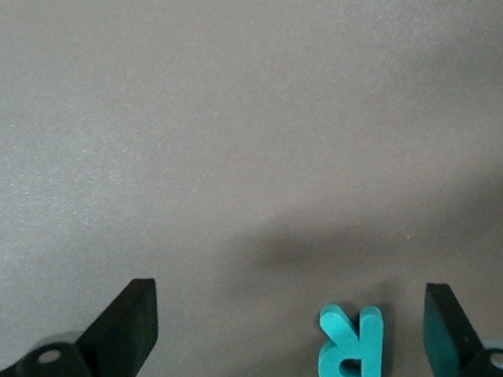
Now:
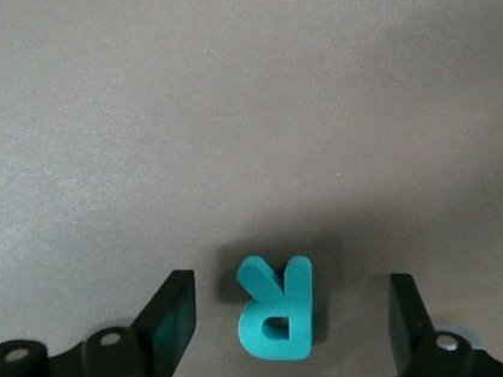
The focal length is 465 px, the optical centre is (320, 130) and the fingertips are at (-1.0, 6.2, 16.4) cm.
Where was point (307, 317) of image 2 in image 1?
[378, 359]
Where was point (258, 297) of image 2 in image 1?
[338, 342]
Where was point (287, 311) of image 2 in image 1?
[361, 354]
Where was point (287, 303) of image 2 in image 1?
[361, 347]
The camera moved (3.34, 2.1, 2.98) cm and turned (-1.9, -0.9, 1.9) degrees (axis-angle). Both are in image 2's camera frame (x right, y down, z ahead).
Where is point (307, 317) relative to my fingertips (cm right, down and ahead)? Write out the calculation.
Same point in image 1: (378, 359)
Lens distortion: small
Corrected for the turn = (378, 359) rotated by (1.9, 0.9, -1.9) degrees = (392, 338)
Shift in x = 392 - 307 = 85 px
Pixels from centre = 392 - 320 = 72 px
Depth = (focal length × move right - pixels from centre × move ahead) / shift = (465 × 3.34 - 72 × 2.98) / 85 = (1553.1 - 214.56) / 85 = 1338.54 / 85 = 15.7 cm
Right of the camera = (x - centre x) × depth / focal length = (307 - 320) × 15.7 / 465 = -0.4 cm
Down from the camera = (y - centre y) × depth / focal length = (317 - 130) × 15.7 / 465 = 6.3 cm
Offset = (right, down, depth) - fingertips = (-0.4, 6.3, 15.7) - (-1.0, 6.2, 16.4) = (0.6, 0.1, -0.7) cm
Between the fingers? yes
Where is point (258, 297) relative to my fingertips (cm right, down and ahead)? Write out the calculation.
Same point in image 1: (338, 342)
Lens distortion: small
Corrected for the turn = (338, 342) rotated by (1.9, 0.9, -1.9) degrees = (352, 323)
Shift in x = 352 - 258 = 94 px
Pixels from centre = 352 - 320 = 32 px
Depth = (focal length × move right - pixels from centre × move ahead) / shift = (465 × 3.34 - 32 × 2.98) / 94 = (1553.1 - 95.36) / 94 = 1457.74 / 94 = 15.5 cm
Right of the camera = (x - centre x) × depth / focal length = (258 - 320) × 15.5 / 465 = -2.1 cm
Down from the camera = (y - centre y) × depth / focal length = (297 - 130) × 15.5 / 465 = 5.6 cm
Offset = (right, down, depth) - fingertips = (-2.1, 5.6, 15.5) - (-1.0, 6.2, 16.4) = (-1.1, -0.6, -0.9) cm
Between the fingers? yes
